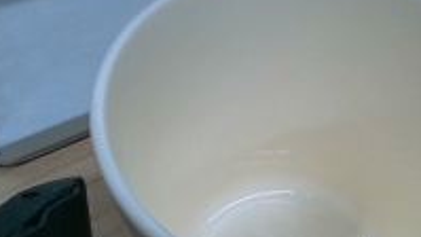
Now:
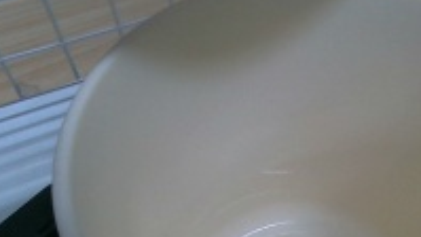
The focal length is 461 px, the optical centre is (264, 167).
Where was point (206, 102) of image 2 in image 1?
out of view
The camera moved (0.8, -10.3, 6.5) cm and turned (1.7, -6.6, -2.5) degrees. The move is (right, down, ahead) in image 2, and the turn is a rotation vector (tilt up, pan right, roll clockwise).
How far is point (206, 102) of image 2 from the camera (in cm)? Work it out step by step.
In image 1: out of view, so can't triangulate
Estimated depth ≈ 10.1 cm
